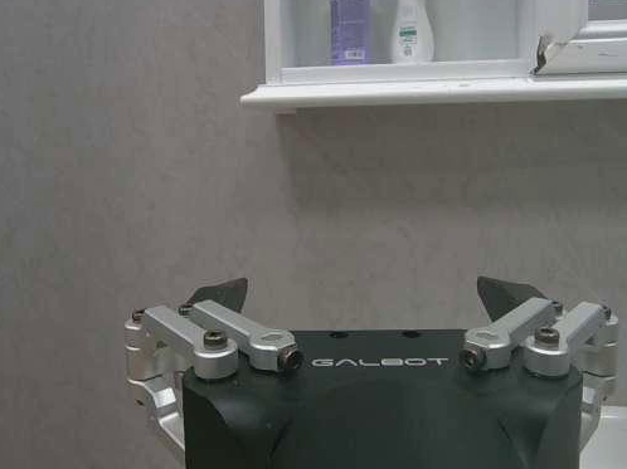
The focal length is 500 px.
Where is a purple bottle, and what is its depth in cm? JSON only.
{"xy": [349, 13], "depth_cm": 55.2}
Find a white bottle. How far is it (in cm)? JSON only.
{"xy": [408, 0], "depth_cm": 54.0}
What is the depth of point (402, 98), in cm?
50.6
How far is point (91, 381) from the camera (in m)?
0.68
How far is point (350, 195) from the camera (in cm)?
62.2
